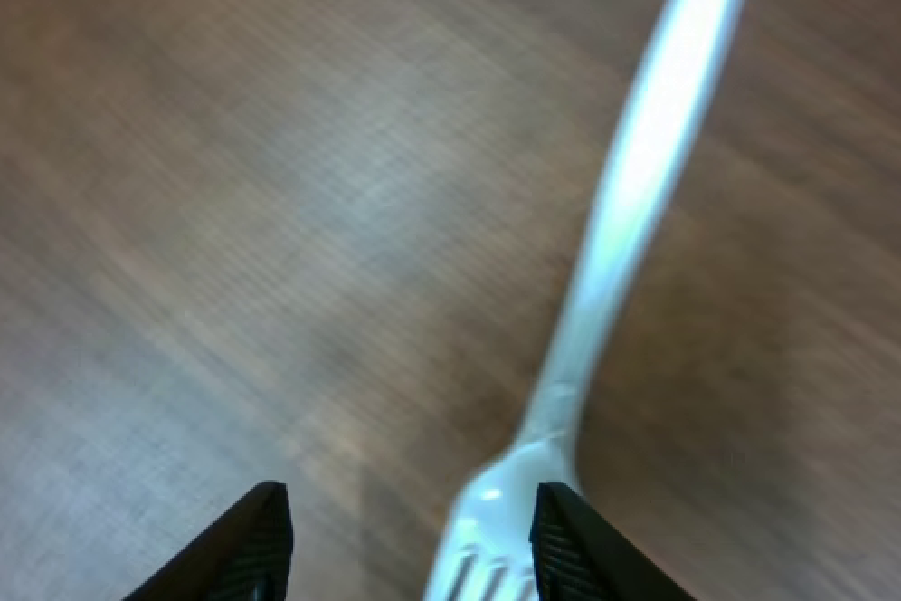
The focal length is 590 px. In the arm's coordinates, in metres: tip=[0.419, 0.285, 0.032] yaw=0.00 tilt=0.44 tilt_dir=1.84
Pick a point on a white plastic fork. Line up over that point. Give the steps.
White plastic fork: at (482, 589)
Going straight down, the gripper lands at: (435, 442)
Offset right in the image ≈ 0.011 m
Offset up in the image ≈ -0.035 m
Image right, in the arm's axes = (cos(yaw), sin(yaw)) = (cos(0.00), sin(0.00)) = (1.000, 0.000)
Image up, in the arm's axes = (-sin(yaw), cos(yaw)) = (0.000, 1.000)
Move = offset right × image right + offset up × image up = 0.011 × (1.000, 0.000) + (-0.035) × (0.000, 1.000) = (0.011, -0.035) m
Goal = tip + move = (0.419, 0.285) + (0.011, -0.035) = (0.430, 0.250) m
Length of the move = √(0.011² + (-0.035)²) = 0.037 m
Lined up to begin with (within 0.02 m)? 0.037 ≥ 0.02, so no
